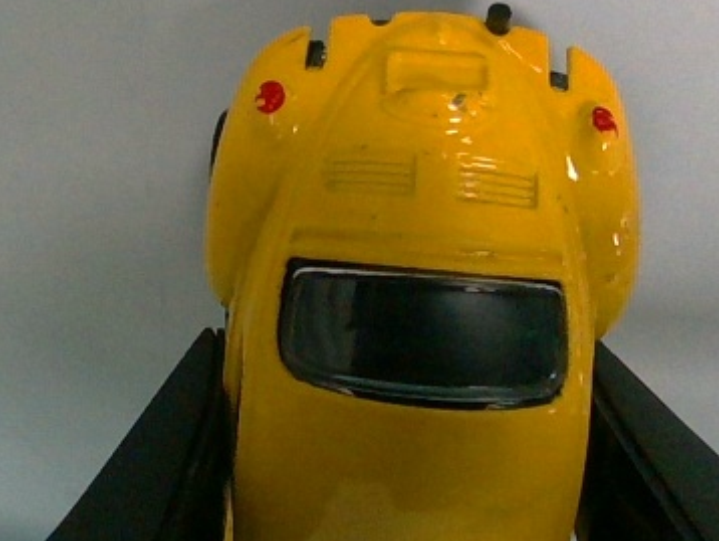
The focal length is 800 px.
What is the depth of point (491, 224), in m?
0.076
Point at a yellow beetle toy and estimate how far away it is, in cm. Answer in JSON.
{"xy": [422, 336], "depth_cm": 7.4}
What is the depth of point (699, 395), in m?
0.124
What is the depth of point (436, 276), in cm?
7.4
